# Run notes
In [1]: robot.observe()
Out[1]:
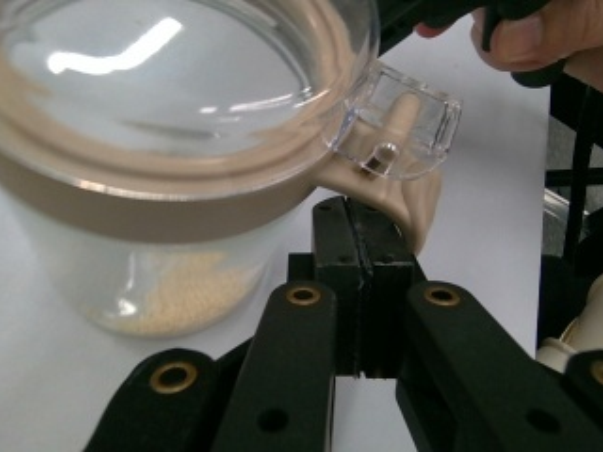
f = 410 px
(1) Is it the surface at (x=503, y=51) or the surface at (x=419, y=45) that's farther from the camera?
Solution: the surface at (x=419, y=45)
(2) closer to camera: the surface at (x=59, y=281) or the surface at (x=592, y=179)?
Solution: the surface at (x=59, y=281)
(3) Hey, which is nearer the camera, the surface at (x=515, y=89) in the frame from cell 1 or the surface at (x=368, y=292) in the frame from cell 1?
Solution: the surface at (x=368, y=292) in the frame from cell 1
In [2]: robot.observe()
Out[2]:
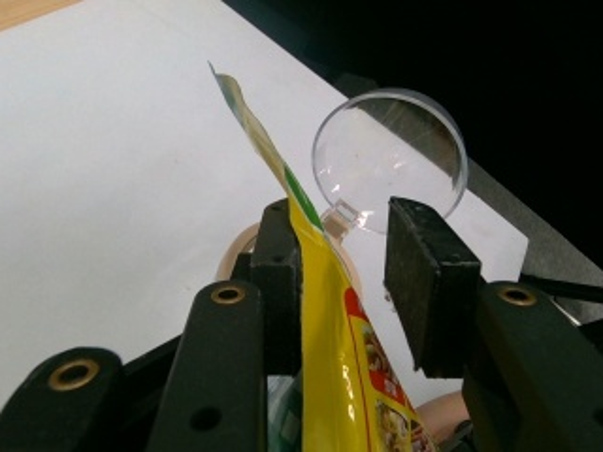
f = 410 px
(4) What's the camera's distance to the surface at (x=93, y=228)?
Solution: 28.8 cm
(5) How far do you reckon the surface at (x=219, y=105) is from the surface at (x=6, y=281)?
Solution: 22.3 cm
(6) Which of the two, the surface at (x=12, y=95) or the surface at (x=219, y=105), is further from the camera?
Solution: the surface at (x=219, y=105)
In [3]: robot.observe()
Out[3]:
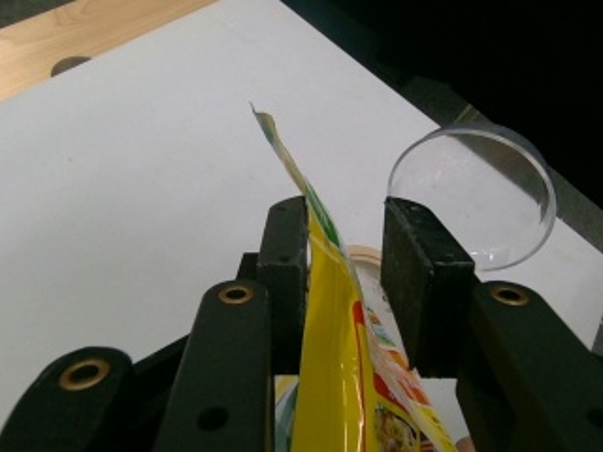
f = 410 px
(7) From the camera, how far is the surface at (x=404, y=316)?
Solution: 9.1 cm
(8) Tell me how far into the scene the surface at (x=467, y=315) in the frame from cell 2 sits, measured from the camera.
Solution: 7.8 cm
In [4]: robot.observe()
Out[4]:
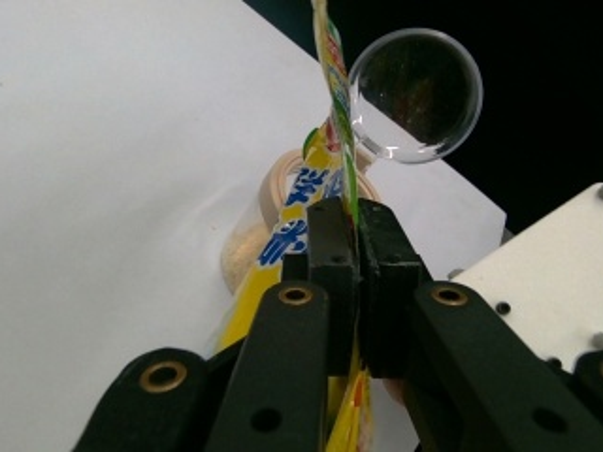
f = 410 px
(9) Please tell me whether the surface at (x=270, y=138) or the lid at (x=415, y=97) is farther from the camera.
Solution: the surface at (x=270, y=138)
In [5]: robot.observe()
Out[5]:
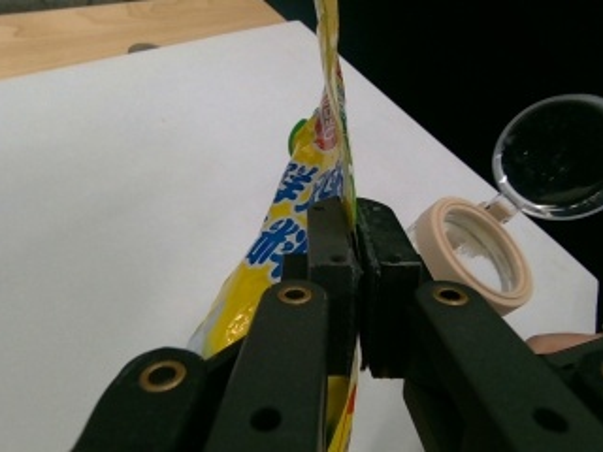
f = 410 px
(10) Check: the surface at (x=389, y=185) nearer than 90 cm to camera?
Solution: yes
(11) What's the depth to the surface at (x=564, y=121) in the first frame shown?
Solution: 123.9 cm
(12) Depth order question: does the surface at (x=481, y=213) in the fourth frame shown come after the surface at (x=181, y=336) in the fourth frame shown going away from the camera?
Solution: yes
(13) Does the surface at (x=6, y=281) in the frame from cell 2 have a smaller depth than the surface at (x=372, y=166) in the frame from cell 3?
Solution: yes
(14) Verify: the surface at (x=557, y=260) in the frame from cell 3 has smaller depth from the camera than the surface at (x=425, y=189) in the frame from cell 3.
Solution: no
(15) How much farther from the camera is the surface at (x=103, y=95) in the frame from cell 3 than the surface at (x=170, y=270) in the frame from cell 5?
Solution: 9.7 cm
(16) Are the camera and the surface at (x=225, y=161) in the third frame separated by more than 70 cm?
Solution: no
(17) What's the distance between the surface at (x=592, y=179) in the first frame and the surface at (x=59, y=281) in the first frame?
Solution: 136.9 cm
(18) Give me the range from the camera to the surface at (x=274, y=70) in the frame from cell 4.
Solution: 44.6 cm
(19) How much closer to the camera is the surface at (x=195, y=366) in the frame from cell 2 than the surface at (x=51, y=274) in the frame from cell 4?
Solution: 18.6 cm
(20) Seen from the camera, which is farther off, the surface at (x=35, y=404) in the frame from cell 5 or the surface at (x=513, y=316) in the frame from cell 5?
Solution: the surface at (x=513, y=316) in the frame from cell 5
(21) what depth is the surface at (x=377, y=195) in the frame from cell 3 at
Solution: 37.8 cm
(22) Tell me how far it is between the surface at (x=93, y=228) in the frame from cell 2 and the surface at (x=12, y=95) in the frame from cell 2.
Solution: 13.0 cm
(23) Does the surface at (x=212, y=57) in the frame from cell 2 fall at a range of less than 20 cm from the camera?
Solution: no
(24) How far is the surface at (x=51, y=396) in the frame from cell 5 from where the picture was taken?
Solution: 18.9 cm
